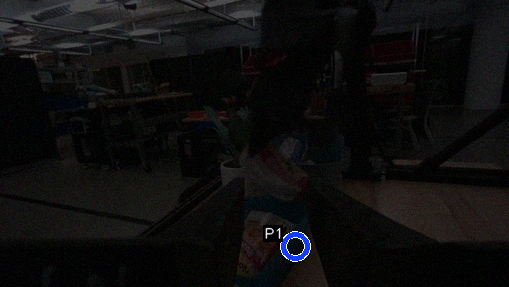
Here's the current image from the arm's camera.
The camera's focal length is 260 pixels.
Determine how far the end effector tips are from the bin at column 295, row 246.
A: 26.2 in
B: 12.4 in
B
